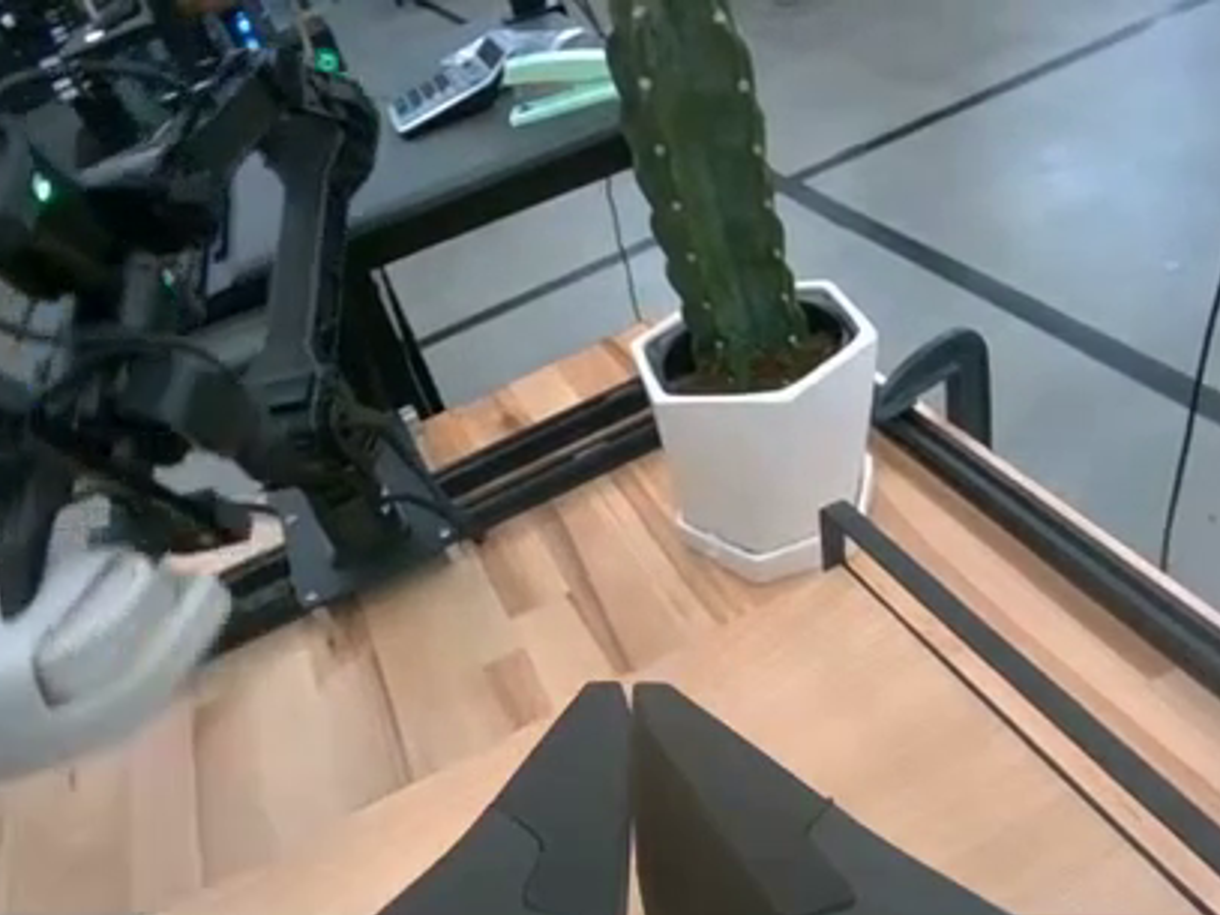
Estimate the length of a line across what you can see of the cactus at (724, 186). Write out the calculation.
True span ≈ 6.1 cm
Edges: (651, 202), (768, 177)
Span in pixels = sqrt((768 - 651)^2 + (202 - 177)^2) = 120 px
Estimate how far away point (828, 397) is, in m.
0.541
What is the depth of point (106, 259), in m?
0.480
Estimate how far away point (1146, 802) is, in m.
0.274
